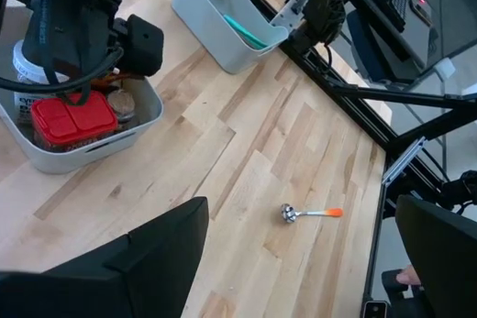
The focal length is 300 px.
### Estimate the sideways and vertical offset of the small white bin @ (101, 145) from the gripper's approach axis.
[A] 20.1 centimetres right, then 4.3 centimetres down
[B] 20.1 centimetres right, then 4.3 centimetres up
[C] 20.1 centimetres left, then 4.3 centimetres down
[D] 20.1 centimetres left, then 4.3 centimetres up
[C] 20.1 centimetres left, then 4.3 centimetres down

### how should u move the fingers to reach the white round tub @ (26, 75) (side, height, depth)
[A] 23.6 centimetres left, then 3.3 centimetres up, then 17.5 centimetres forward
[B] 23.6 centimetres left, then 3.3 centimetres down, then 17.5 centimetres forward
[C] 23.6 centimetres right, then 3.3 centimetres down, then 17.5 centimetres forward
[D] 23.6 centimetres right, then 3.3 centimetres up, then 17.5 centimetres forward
[A] 23.6 centimetres left, then 3.3 centimetres up, then 17.5 centimetres forward

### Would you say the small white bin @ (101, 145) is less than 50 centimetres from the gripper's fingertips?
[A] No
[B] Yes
[B] Yes

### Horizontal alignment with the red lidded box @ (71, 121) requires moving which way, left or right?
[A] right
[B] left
[B] left

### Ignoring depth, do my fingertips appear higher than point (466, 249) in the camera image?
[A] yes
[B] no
[A] yes

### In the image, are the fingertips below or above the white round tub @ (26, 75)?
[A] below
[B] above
[A] below

